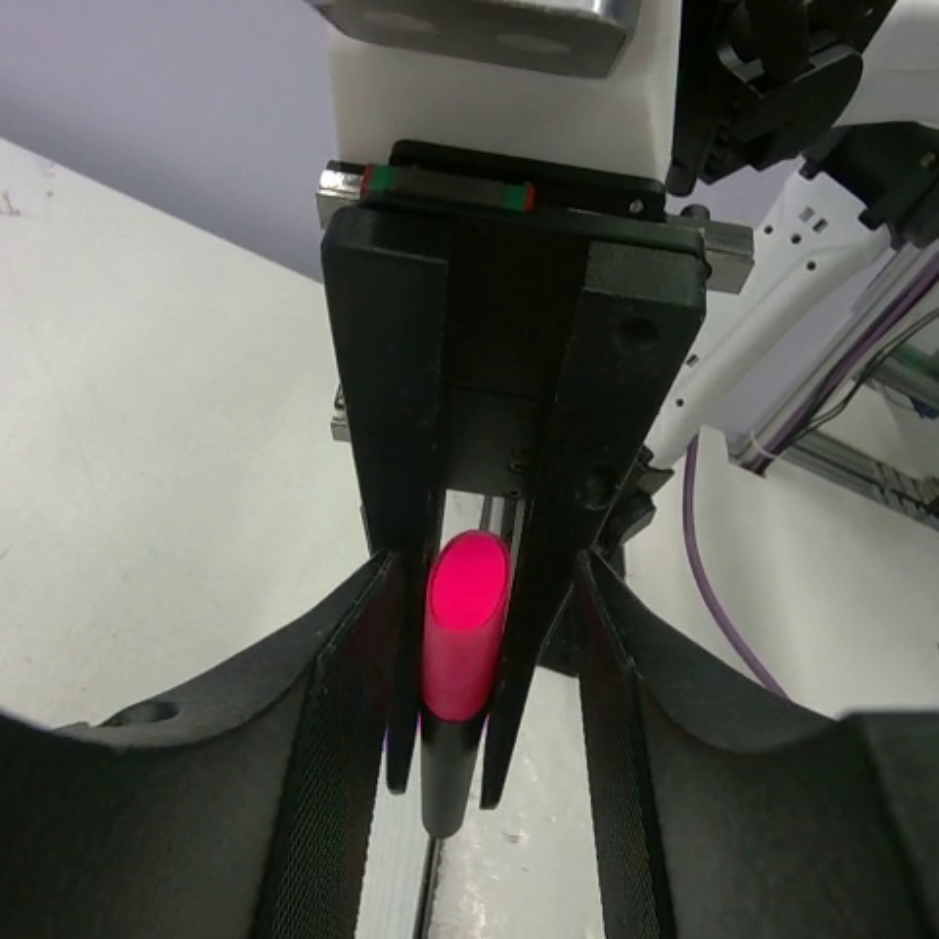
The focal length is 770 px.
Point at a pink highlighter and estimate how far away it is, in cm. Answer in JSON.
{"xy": [472, 578], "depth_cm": 14.9}
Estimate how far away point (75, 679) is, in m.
0.39
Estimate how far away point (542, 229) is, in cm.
12.7
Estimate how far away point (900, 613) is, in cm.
80.3
